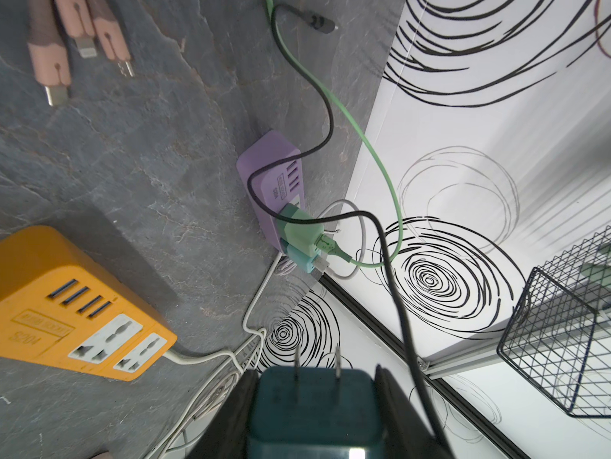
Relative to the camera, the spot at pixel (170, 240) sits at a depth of 21.7 centimeters.
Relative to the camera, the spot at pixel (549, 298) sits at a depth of 39.1 centimeters.
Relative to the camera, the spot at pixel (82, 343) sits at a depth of 16.8 centimeters.
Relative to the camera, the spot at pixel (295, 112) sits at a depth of 24.5 centimeters.
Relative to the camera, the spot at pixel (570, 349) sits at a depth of 39.0 centimeters.
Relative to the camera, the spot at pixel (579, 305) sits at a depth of 34.3 centimeters.
